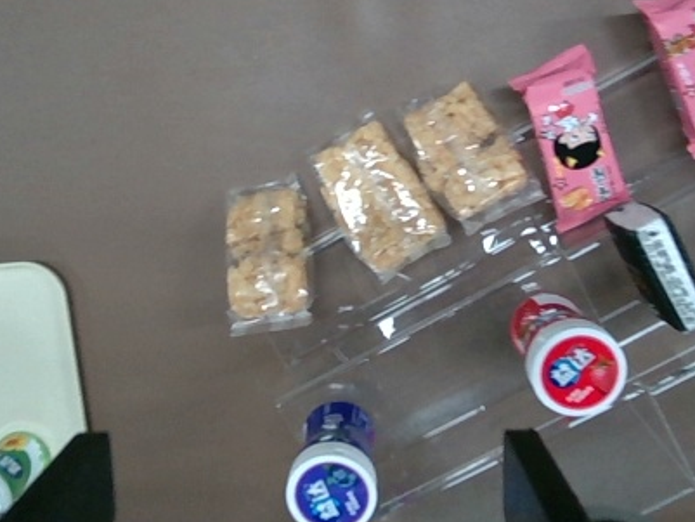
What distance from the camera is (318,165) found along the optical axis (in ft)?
1.73

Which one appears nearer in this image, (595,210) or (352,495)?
(352,495)

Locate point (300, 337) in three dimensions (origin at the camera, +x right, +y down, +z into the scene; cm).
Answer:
(-4.0, 6.4, 57.8)

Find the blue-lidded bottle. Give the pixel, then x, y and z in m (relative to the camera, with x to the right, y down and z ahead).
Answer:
(331, 474), at (-0.009, 0.128, 0.413)

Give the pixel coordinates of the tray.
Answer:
[4, 347]

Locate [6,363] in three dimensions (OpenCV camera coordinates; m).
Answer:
(-0.302, 0.090, 0.600)

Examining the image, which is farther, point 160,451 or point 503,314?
point 160,451

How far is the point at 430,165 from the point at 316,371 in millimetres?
205

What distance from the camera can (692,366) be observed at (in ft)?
1.71

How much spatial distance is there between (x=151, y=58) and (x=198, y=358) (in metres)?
0.26

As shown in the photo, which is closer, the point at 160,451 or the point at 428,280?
the point at 428,280

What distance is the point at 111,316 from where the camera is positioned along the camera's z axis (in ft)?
1.92

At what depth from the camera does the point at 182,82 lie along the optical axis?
21.24 inches

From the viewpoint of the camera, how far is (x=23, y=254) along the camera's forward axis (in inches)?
22.84

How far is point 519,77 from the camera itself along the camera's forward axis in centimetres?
52.0

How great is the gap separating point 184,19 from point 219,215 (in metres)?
0.16

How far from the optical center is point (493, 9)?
20.09 inches

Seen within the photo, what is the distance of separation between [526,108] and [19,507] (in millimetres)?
483

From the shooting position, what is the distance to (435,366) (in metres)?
0.57
